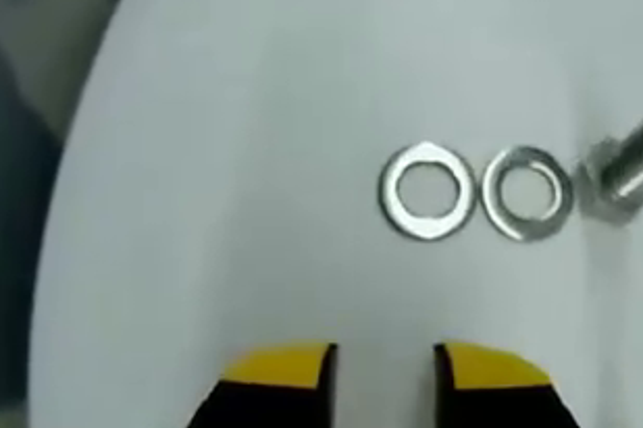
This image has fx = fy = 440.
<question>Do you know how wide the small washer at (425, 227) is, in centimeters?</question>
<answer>Probably around 3.5 cm.</answer>
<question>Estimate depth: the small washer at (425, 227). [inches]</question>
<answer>I'd estimate 5.9 in.</answer>
